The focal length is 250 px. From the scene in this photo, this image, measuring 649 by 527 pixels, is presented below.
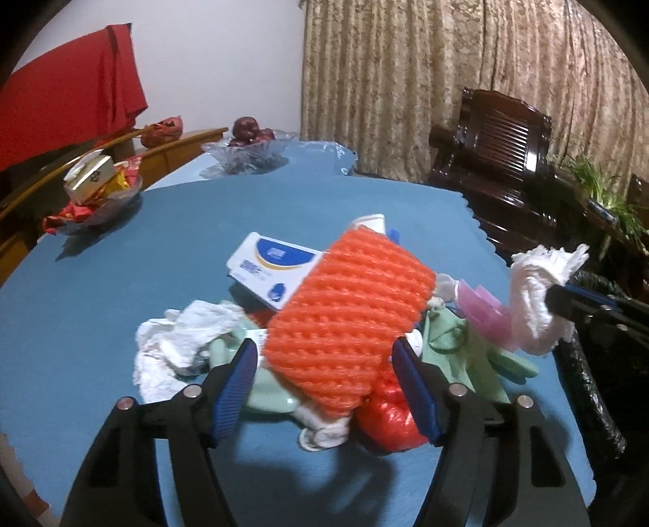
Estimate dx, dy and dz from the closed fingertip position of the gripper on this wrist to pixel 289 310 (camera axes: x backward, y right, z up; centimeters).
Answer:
(-1.1, -2.0, 1.5)

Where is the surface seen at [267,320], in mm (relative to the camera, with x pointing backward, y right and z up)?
(-210, -50, -39)

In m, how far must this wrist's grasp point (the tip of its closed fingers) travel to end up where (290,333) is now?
0.019

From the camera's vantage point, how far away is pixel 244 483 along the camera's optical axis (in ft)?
0.374

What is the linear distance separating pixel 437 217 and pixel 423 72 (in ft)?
6.131

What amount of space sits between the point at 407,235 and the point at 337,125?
210.9 cm

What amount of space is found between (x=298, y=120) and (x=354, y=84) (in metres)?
0.681

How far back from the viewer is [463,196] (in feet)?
3.507

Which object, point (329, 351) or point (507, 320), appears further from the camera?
point (507, 320)

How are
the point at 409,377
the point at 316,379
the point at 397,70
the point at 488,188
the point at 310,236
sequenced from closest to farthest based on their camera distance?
the point at 409,377
the point at 316,379
the point at 310,236
the point at 488,188
the point at 397,70

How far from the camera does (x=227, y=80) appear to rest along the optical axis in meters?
1.303

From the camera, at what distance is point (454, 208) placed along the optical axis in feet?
1.387

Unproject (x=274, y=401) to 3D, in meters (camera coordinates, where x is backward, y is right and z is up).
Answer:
(-0.136, -0.030, -0.077)

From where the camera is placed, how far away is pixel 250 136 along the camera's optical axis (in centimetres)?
55.6

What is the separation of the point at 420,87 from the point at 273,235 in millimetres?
1988

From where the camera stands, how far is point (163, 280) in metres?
0.266

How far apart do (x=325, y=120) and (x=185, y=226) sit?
7.103 feet

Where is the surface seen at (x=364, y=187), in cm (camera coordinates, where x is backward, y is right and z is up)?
(-45.7, 7.9, 17.2)

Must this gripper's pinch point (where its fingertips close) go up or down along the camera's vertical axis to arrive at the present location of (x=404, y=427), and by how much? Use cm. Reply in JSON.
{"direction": "down", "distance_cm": 5.4}

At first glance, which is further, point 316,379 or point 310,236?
point 310,236

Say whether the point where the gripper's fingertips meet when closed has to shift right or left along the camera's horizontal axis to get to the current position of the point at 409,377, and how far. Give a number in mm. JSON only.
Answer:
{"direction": "right", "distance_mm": 34}

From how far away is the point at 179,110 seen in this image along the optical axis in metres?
1.137

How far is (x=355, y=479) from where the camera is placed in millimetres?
120

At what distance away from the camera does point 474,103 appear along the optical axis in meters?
1.147

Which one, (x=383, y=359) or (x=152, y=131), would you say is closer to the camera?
(x=383, y=359)

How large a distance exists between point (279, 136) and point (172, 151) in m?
0.755

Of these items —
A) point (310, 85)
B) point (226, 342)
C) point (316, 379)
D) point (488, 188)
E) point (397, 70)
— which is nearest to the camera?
point (316, 379)
